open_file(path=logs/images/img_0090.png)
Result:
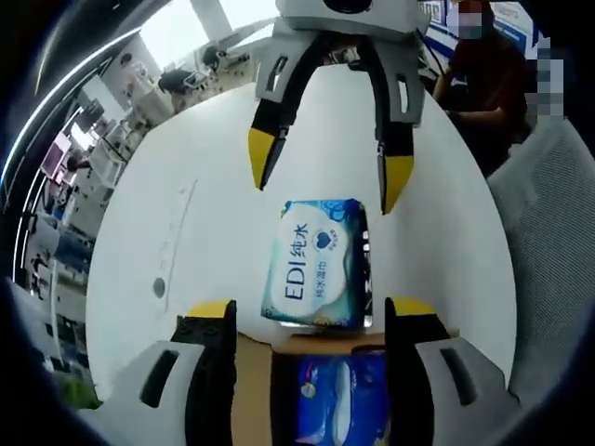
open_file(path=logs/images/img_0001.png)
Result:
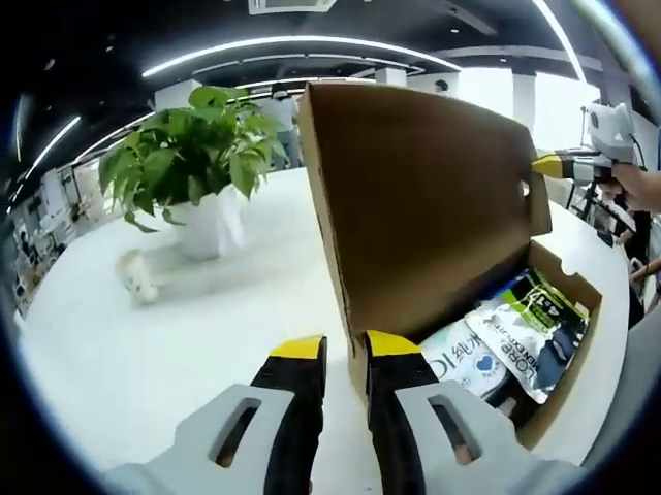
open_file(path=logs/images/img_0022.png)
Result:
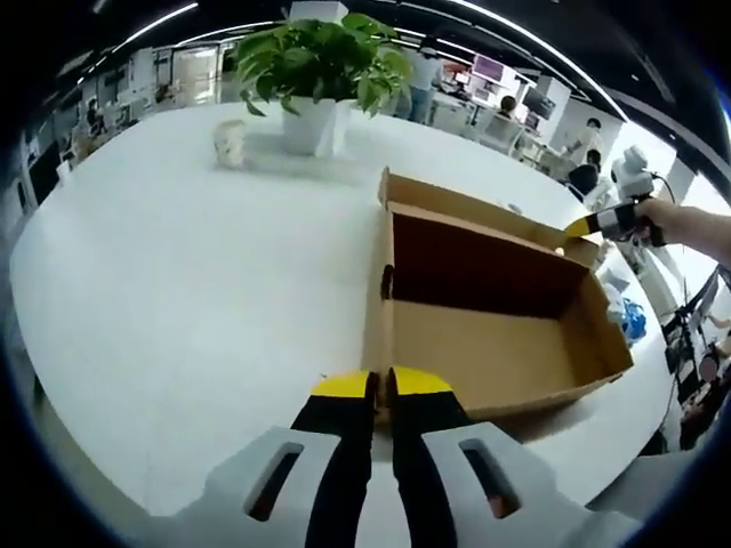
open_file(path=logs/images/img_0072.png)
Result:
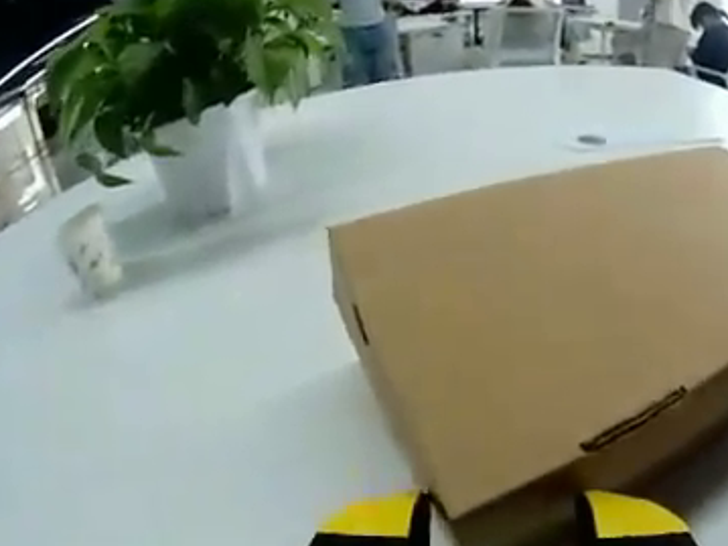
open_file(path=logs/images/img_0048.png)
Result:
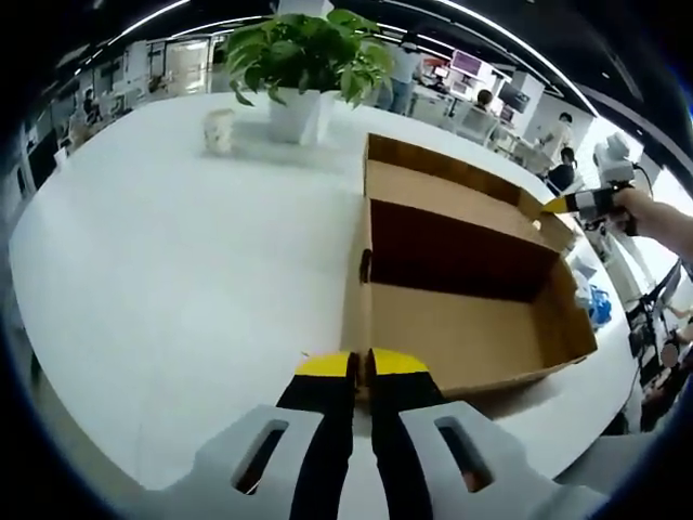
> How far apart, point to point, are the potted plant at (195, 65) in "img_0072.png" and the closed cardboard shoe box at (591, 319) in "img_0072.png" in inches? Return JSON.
{"answer_in": 16.6}
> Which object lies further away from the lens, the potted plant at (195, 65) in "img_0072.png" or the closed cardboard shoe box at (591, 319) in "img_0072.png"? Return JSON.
{"answer": "potted plant"}
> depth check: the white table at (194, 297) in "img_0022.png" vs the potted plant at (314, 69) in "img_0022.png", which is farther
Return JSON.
{"answer": "potted plant"}
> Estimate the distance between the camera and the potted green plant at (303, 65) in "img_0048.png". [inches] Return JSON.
{"answer_in": 11.7}
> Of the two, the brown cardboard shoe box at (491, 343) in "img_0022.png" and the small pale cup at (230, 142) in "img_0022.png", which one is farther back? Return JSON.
{"answer": "small pale cup"}
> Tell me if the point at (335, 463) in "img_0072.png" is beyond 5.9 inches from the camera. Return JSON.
{"answer": true}
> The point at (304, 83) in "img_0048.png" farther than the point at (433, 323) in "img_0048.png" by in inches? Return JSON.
{"answer_in": 3.6}
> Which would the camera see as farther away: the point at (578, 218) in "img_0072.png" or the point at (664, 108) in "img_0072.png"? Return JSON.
{"answer": "point at (664, 108) in \"img_0072.png\""}
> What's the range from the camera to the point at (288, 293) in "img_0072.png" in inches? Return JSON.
{"answer_in": 13.5}
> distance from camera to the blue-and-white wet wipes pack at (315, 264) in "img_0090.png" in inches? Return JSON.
{"answer_in": 6.9}
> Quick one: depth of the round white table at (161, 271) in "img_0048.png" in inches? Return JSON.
{"answer_in": 7.6}
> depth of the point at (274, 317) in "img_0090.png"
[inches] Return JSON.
{"answer_in": 6.9}
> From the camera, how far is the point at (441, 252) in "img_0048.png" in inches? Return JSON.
{"answer_in": 9.5}
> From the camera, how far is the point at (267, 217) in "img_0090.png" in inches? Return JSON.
{"answer_in": 11.4}
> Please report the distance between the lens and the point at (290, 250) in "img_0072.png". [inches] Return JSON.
{"answer_in": 15.6}
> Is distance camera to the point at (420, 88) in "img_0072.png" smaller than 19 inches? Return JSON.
{"answer": false}
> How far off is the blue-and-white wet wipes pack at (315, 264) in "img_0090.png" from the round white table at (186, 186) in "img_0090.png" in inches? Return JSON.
{"answer_in": 14.2}
